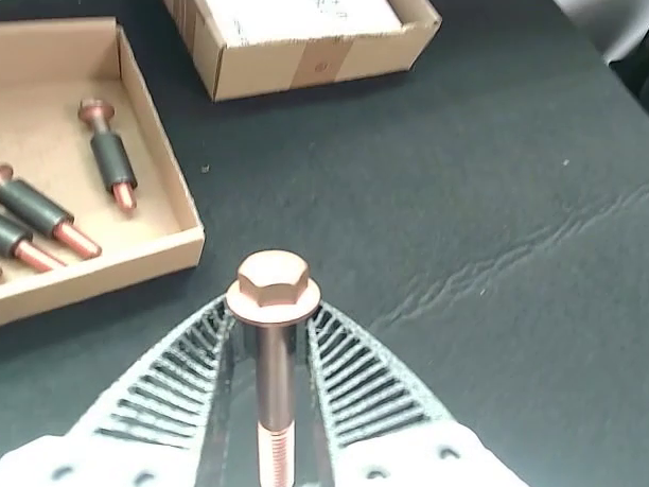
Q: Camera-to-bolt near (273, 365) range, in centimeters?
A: 12.3 cm
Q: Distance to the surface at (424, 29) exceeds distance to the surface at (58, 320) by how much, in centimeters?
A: 13.0 cm
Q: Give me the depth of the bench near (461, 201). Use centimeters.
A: 36.9 cm
